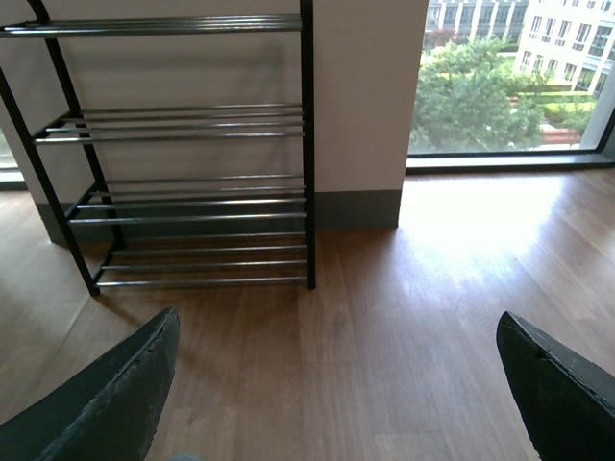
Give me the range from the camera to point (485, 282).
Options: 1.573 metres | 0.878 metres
0.878 metres

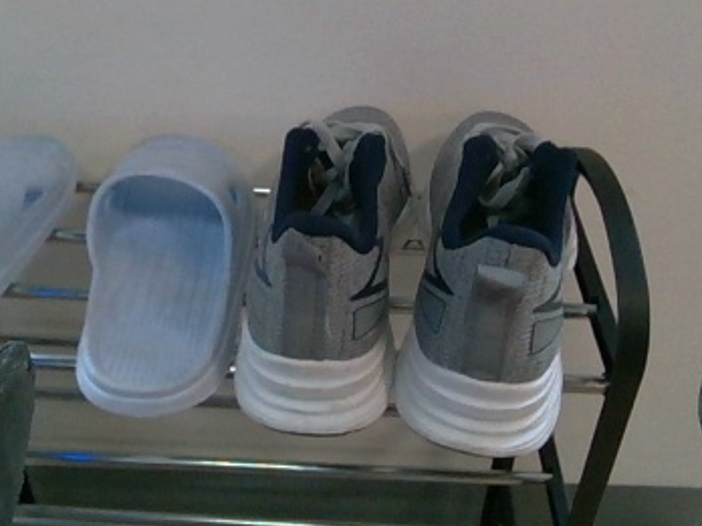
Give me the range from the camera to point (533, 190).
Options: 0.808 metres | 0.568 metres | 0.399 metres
0.399 metres

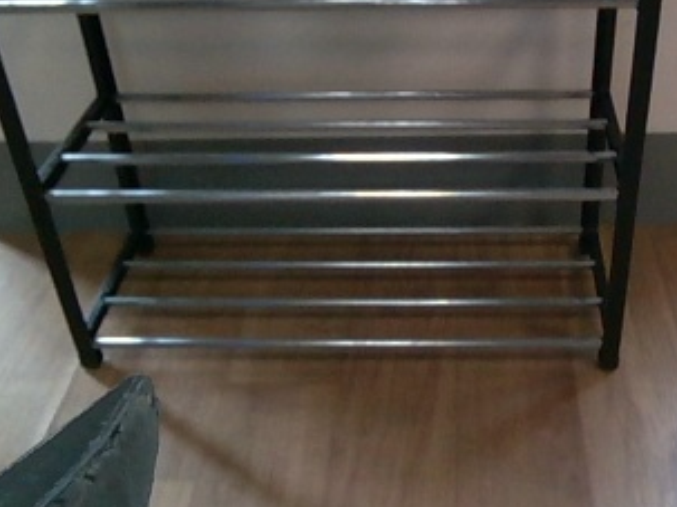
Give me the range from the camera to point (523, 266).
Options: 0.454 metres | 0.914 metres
0.914 metres

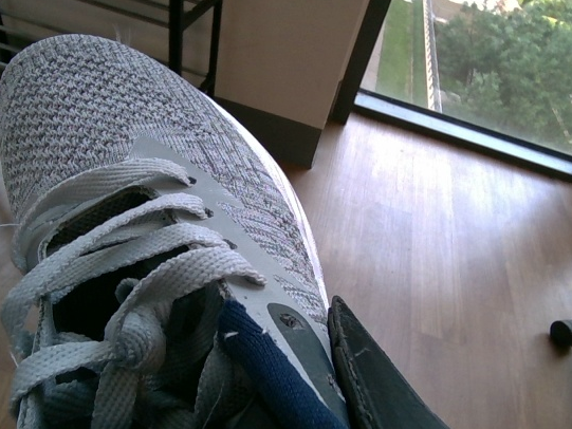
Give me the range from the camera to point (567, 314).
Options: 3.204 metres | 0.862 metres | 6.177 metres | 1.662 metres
0.862 metres

